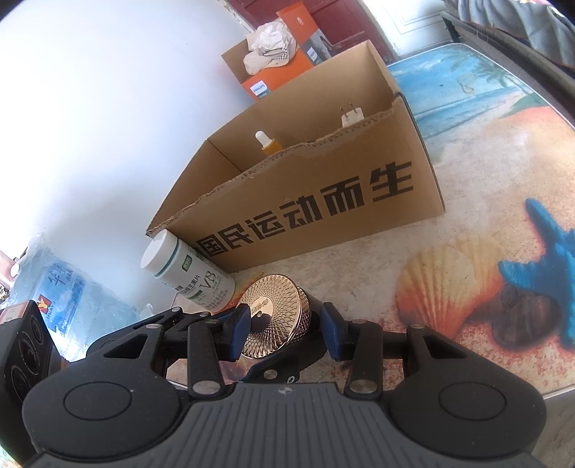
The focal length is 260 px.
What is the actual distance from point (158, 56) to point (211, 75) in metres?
0.337

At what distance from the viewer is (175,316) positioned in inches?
7.65

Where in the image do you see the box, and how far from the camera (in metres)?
(306,215), 0.223 metres

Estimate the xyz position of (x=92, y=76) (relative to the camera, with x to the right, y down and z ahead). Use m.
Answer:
(-0.776, -0.676, 0.703)

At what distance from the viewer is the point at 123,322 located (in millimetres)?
555

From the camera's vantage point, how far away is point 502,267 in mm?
139

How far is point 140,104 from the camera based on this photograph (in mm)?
892

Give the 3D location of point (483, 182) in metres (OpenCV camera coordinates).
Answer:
(0.170, -0.054, 0.181)

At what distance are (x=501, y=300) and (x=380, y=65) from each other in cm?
19.5

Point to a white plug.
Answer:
[352, 115]

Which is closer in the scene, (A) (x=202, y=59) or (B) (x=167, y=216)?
(B) (x=167, y=216)

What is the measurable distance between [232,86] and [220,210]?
1.433 metres

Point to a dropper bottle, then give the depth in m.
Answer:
(266, 142), 0.288 m

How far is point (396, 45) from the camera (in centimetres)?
140.6

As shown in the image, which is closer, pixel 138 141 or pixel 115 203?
pixel 115 203

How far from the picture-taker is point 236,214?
0.772 feet

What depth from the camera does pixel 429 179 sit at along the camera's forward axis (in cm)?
16.8

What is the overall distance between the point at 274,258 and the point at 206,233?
3.06 inches

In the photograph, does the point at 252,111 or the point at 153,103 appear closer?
the point at 252,111

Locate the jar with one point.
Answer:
(273, 313)

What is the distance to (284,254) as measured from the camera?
11.00 inches
